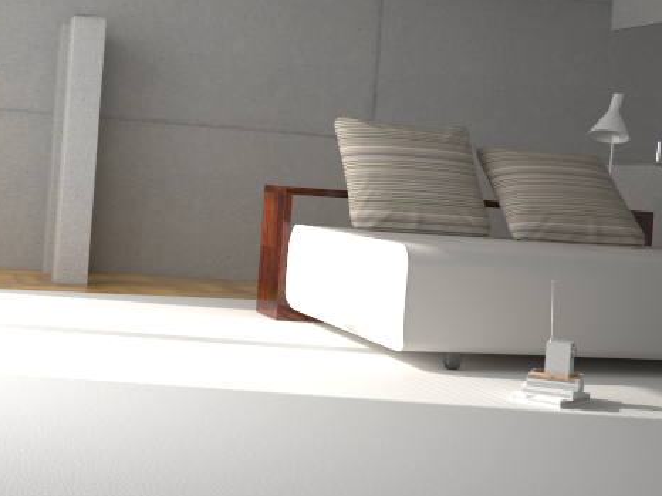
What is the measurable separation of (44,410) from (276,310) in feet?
9.66

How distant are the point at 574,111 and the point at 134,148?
3500 millimetres

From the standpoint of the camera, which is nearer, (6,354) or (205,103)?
(6,354)

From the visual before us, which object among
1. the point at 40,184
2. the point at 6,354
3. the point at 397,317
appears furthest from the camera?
the point at 40,184

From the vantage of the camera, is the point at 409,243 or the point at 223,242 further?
the point at 223,242

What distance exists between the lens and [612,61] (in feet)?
32.8

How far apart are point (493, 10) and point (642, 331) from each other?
459cm

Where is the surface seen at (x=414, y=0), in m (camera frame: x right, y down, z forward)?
(0.62, -1.86, 9.41)

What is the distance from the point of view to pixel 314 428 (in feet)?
12.8

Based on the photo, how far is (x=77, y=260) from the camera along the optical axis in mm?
7781

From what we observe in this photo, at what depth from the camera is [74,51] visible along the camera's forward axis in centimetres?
767

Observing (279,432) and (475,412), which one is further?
(475,412)

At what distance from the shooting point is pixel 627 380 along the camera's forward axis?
553 cm

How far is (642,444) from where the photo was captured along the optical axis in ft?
13.5

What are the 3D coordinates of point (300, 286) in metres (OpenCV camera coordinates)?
(-0.16, 0.19, 6.45)

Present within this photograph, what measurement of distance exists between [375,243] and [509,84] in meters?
4.51

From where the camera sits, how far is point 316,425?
156 inches

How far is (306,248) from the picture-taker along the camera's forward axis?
6390 mm

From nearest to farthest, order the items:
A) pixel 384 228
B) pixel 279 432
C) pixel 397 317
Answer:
pixel 279 432 < pixel 397 317 < pixel 384 228

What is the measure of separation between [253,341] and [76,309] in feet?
3.99

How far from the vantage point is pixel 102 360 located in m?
4.90

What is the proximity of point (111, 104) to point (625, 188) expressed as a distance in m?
3.60

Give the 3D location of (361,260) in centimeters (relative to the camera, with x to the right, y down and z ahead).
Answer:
(13, 5, 564)
